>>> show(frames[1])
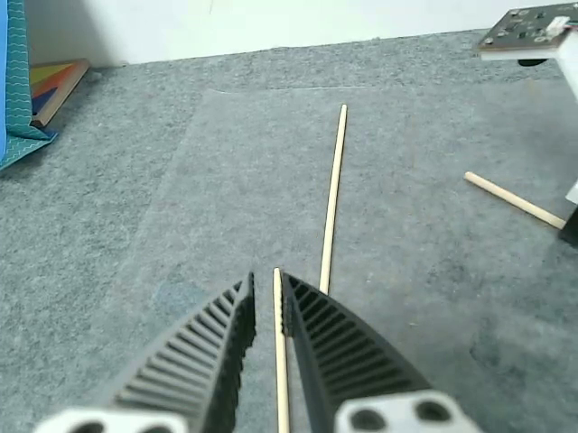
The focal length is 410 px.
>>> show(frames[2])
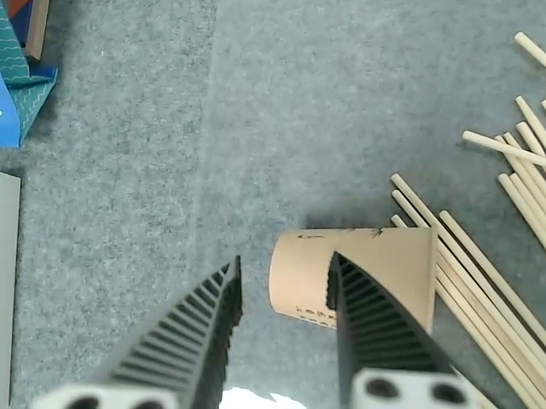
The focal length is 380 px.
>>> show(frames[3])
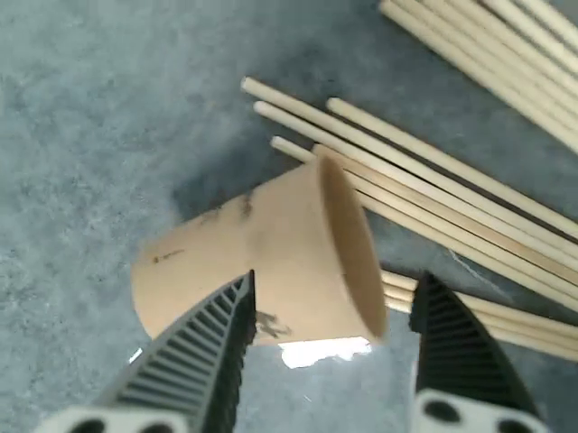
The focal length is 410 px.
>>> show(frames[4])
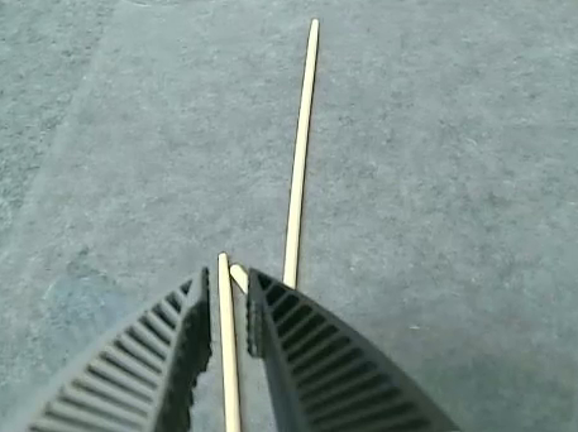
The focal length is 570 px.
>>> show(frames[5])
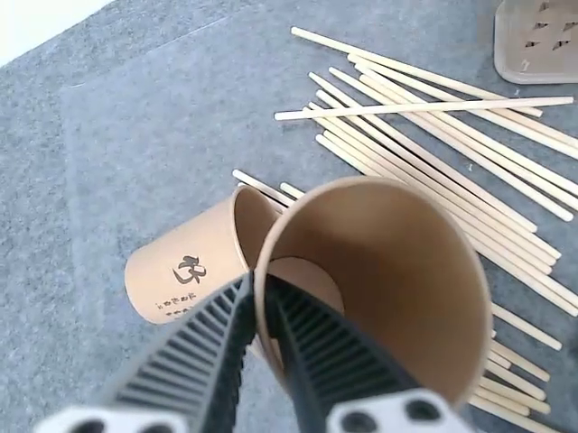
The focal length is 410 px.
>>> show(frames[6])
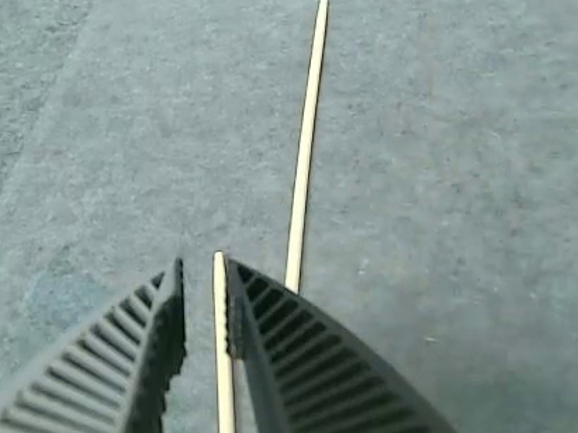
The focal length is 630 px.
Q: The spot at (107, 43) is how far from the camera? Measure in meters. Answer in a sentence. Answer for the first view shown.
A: Seen from the camera, the spot at (107, 43) lies at a depth of 0.469 m.
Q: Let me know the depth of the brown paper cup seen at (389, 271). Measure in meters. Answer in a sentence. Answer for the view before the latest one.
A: The estimated depth of the brown paper cup seen at (389, 271) from the camera is 0.176 m.
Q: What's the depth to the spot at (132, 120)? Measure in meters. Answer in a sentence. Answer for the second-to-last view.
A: From the lens, the spot at (132, 120) is about 0.354 m away.
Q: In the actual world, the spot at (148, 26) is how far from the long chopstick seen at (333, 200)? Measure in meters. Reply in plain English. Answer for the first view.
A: Straight-line distance, the spot at (148, 26) to the long chopstick seen at (333, 200): 0.309 m.
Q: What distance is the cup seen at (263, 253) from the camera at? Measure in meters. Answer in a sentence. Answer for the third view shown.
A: The distance from the camera to the cup seen at (263, 253) is 0.135 m.
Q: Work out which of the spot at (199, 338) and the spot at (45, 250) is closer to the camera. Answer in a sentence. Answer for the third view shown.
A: Of the spot at (199, 338) and the spot at (45, 250), the shallower in depth is the spot at (199, 338).
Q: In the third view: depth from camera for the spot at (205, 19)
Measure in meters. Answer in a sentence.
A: The spot at (205, 19) lies at roughly 0.181 m from the camera.
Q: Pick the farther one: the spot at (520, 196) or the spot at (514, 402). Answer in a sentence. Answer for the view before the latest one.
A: Of the two, the spot at (520, 196) and the spot at (514, 402), the farther is the spot at (520, 196).
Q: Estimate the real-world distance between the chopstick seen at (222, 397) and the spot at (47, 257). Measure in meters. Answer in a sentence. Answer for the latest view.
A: Measured point to point, the chopstick seen at (222, 397) and the spot at (47, 257) are 0.105 m apart.
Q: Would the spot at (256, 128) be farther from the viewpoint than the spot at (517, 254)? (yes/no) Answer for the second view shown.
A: yes
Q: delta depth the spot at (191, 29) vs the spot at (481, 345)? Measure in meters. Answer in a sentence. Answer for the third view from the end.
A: Seen from the camera, the spot at (191, 29) lies further off than the spot at (481, 345) by about 0.141 m.
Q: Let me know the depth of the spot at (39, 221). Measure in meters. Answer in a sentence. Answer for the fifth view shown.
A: As far as I can tell, the spot at (39, 221) is 0.349 m from the camera.
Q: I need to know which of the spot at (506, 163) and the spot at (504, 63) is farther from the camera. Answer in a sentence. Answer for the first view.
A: Looking at the spot at (506, 163) and the spot at (504, 63), the one further back is the spot at (504, 63).
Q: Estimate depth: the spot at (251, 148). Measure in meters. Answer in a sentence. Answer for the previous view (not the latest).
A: The spot at (251, 148) appears at a camera distance of 0.316 m.
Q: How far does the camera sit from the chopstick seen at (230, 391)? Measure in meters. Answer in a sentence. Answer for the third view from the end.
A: The scene depth at the chopstick seen at (230, 391) is 0.232 m.
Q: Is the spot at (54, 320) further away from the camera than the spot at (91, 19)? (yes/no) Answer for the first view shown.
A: no
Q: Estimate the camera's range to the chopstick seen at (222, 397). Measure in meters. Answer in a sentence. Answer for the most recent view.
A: The z-distance from the camera to the chopstick seen at (222, 397) is 0.238 m.
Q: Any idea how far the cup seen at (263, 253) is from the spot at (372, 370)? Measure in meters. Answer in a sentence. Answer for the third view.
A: From the cup seen at (263, 253) to the spot at (372, 370) it is 0.122 m.
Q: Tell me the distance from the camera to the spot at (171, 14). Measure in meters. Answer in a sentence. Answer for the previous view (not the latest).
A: The camera is separated from the spot at (171, 14) by 0.381 m.
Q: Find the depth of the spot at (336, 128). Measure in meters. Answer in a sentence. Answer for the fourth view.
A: The spot at (336, 128) has a depth from the camera of 0.309 m.
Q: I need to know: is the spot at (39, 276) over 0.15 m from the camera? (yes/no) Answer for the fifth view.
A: yes
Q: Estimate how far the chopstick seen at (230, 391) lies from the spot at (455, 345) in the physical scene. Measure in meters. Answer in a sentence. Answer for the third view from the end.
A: The actual distance between the spot at (455, 345) and the chopstick seen at (230, 391) is close to 0.092 m.
